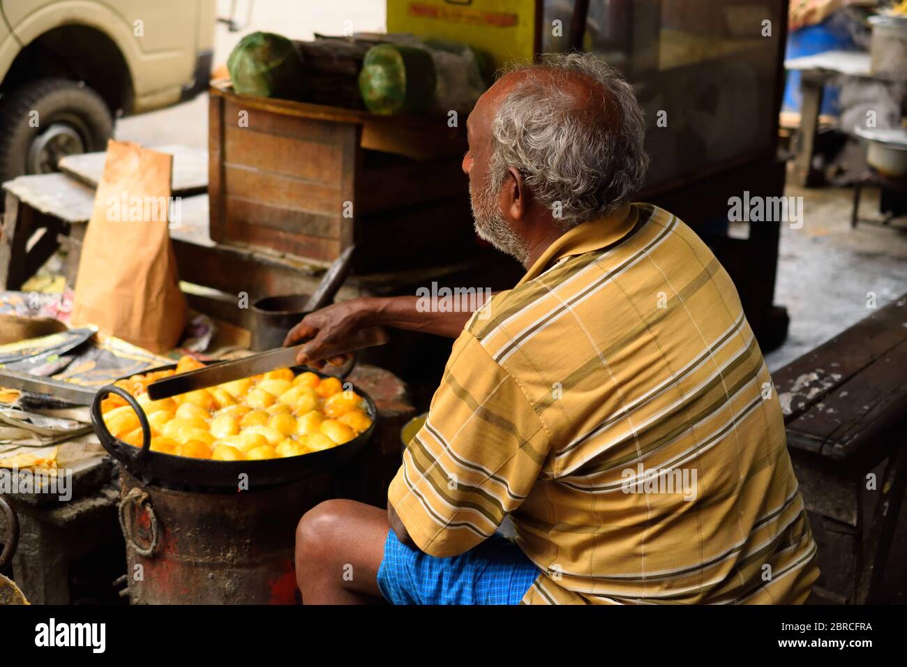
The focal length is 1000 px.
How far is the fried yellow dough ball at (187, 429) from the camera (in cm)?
315.6
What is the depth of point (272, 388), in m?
3.531
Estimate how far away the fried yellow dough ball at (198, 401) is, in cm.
340.8
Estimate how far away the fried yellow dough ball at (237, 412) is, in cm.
335.9
